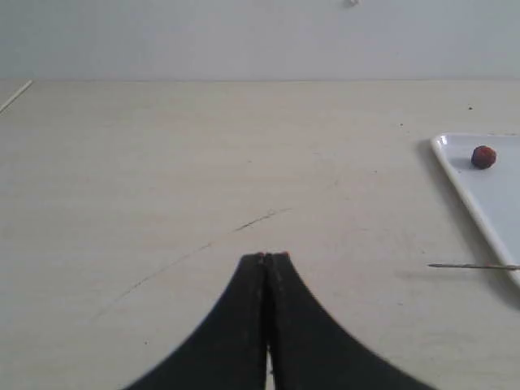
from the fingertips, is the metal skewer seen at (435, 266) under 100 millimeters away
No
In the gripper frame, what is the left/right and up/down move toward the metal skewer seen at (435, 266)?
150 millimeters right, 121 millimeters down
